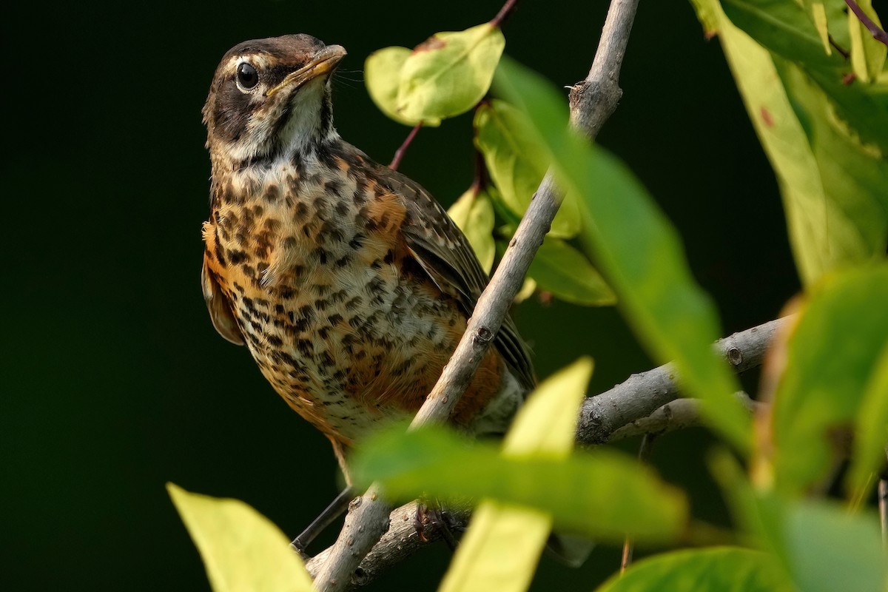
[request] distance from camera to the yellow-green leaf at column 527, row 482? (in centimetres) Digits only.
[reply] 45.0
[request] Taking depth into account, what's the distance between the sunlit leaf at column 636, row 254 and the yellow-green leaf at column 527, row 482? (in centimetres) Digits only.
[reply] 7.6
